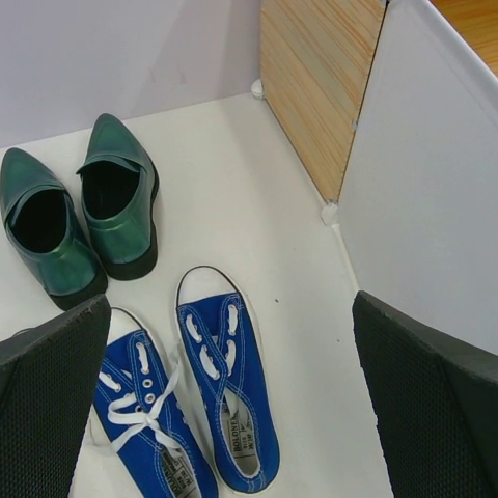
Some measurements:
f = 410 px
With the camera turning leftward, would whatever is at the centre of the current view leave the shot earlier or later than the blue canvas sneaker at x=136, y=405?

earlier

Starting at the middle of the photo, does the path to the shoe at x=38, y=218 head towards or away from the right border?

away from

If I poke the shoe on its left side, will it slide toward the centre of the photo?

yes

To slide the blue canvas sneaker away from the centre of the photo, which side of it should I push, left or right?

right

